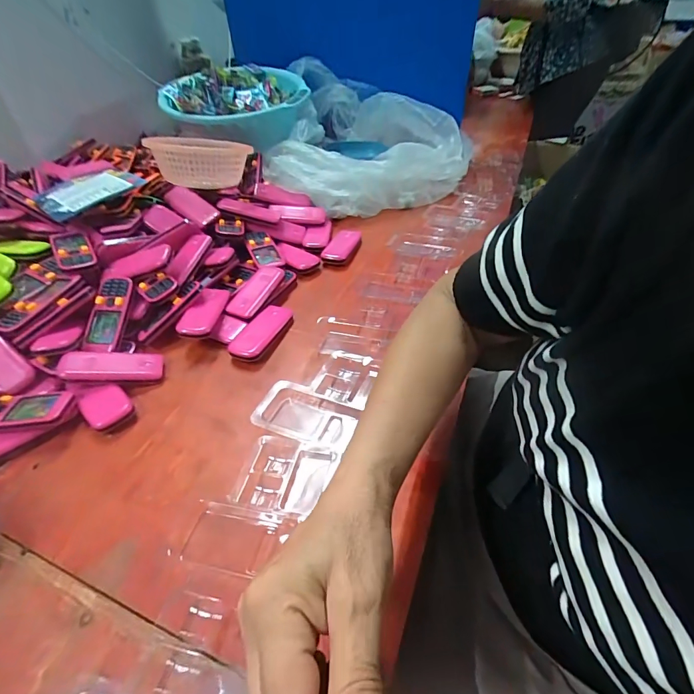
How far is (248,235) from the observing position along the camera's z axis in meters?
0.64

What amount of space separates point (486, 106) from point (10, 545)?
1565 millimetres

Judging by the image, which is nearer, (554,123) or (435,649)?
(435,649)

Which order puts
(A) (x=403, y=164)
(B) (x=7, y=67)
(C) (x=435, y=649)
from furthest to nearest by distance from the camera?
(B) (x=7, y=67) > (A) (x=403, y=164) > (C) (x=435, y=649)

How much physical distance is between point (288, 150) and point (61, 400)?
56.9 centimetres

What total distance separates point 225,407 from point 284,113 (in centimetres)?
59.9

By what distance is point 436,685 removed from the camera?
0.42 meters

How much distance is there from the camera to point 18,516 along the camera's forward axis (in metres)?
0.35

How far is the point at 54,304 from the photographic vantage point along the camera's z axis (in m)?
0.47

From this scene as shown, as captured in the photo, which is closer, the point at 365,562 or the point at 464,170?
the point at 365,562

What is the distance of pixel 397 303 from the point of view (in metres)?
0.54

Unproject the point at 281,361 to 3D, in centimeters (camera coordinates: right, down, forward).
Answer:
(-8.2, 1.9, 48.7)

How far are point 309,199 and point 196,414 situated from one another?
45.7 centimetres

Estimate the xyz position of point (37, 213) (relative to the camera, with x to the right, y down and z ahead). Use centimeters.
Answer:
(-45.4, -19.5, 56.9)

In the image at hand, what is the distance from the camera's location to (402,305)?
53.4 cm

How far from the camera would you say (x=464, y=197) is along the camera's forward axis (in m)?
0.75

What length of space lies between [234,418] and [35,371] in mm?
233

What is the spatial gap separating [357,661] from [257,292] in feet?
1.49

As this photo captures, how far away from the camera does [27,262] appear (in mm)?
508

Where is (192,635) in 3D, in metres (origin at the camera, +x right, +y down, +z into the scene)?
(-0.112, 0.209, 0.281)

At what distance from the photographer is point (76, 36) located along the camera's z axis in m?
0.77

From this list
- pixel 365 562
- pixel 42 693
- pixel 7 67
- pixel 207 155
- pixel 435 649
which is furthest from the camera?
pixel 7 67

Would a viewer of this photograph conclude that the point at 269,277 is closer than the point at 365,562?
No
